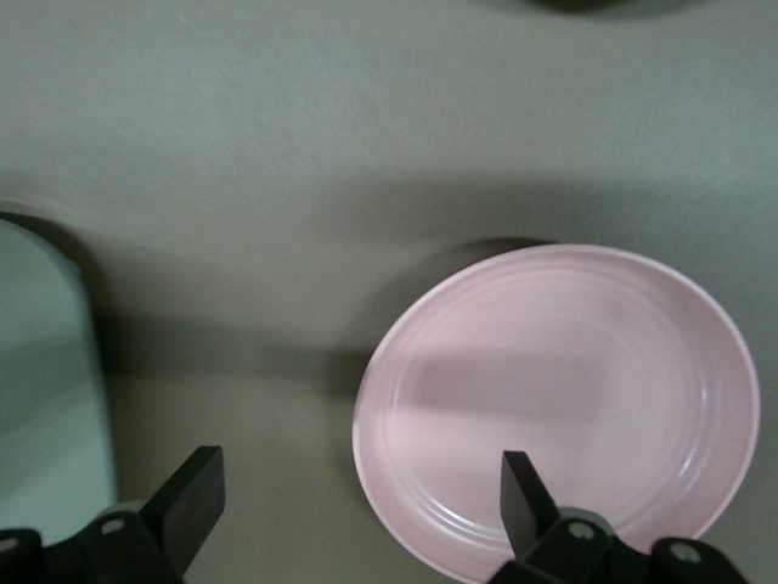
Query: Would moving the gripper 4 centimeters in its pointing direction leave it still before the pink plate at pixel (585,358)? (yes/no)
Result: yes
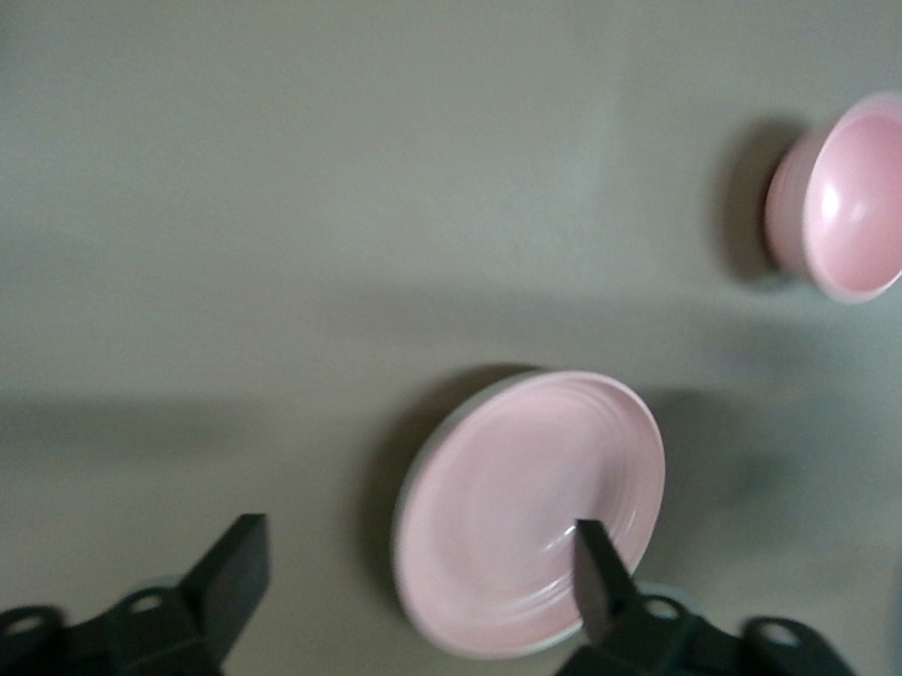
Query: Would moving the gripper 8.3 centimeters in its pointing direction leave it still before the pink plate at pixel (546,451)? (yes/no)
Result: yes
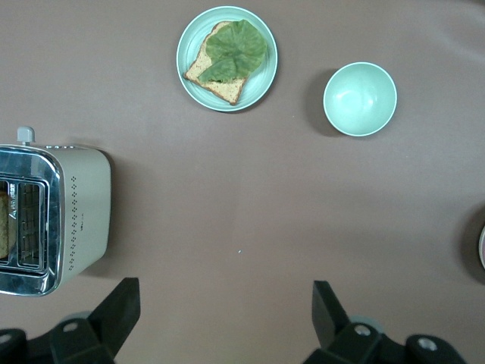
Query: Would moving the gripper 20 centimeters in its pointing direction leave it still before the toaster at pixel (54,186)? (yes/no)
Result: yes
